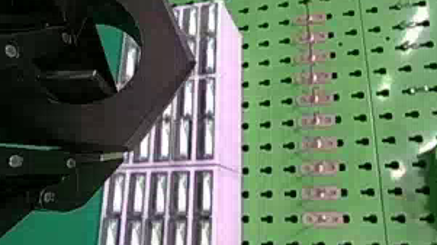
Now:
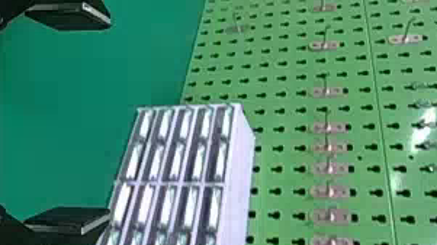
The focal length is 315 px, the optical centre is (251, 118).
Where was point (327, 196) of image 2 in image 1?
[311, 81]
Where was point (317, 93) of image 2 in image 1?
out of view
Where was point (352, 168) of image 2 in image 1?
[333, 54]
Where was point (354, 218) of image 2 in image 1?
[336, 97]
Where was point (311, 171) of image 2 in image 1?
[296, 60]
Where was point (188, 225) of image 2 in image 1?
[188, 112]
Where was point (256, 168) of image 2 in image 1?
[245, 64]
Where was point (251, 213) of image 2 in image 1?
[245, 104]
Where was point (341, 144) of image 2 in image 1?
[323, 33]
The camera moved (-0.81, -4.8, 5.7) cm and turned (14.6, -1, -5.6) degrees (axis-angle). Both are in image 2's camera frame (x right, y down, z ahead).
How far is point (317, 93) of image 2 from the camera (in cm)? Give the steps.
Same point in image 1: out of view, so can't triangulate
Estimated depth ≈ 75.3 cm
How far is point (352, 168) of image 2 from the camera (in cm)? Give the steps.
Same point in image 1: (333, 54)
Lens distortion: small
With the camera's turn undone = (333, 54) rotated by (-14.6, 1, 5.6) degrees = (339, 143)
Parallax in y = 143 − 168 = -25 px
Pixels from centre = 143 − 118 = 25 px
Depth = (focal length × move down − pixels from centre × move ahead) / parallax = (315 × (-4.8) − 25 × 5.7) / (-25) = (-1512 − 142.5) / (-25) = -1654.5 / (-25) = 66.2 cm
